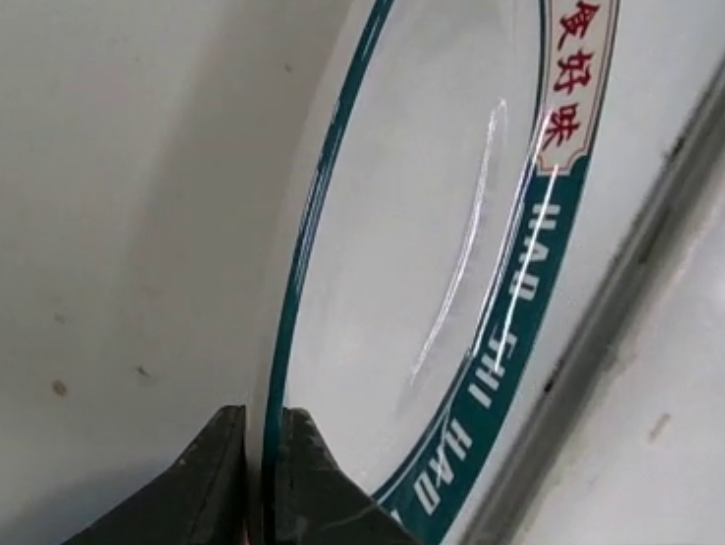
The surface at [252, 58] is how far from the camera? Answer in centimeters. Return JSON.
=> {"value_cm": 23.1}
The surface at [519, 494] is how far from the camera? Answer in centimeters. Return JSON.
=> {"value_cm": 37.2}
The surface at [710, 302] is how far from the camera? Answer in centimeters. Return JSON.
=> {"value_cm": 38.4}
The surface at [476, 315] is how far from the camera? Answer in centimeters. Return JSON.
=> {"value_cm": 24.6}
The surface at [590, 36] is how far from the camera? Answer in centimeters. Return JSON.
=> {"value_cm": 22.8}
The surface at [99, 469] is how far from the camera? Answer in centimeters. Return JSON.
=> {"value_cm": 25.1}
